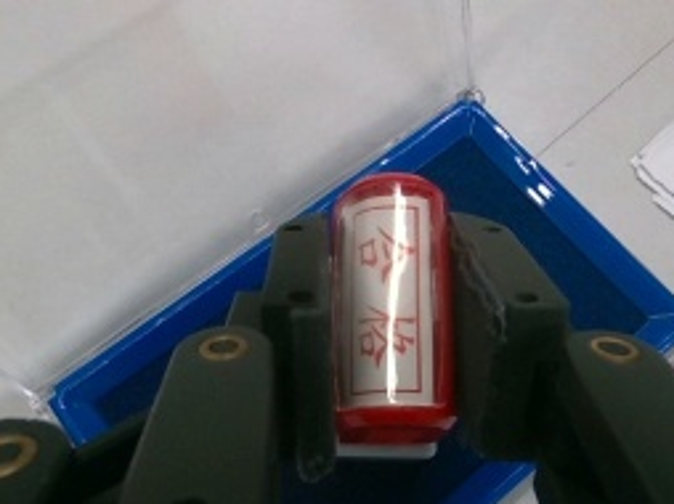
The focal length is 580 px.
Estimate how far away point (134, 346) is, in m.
0.135
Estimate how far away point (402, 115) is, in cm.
17.4
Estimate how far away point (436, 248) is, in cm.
10.5
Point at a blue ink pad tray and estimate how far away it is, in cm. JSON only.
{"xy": [579, 285], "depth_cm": 14.1}
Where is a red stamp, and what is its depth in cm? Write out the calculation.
Location: (394, 311)
Opposite edges: (392, 173), (392, 446)
Size in pixels = 446 - 173 = 273 px
Real size ≈ 5.0 cm
Distance from the camera = focal length × real size / size in pixels = 580 × 5.0 / 273 = 10.6 cm
